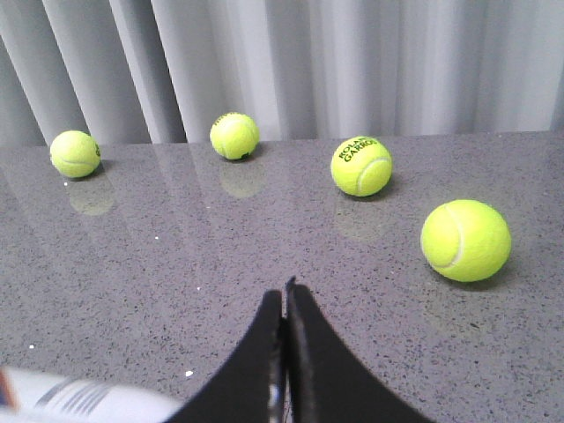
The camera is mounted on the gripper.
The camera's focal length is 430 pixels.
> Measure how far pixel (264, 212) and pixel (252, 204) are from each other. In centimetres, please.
2.6
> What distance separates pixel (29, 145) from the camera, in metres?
0.820
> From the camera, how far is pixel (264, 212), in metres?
0.502
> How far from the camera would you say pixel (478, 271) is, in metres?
0.339
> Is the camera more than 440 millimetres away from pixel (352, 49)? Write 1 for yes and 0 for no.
1
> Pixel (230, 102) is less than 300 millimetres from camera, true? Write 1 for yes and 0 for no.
0
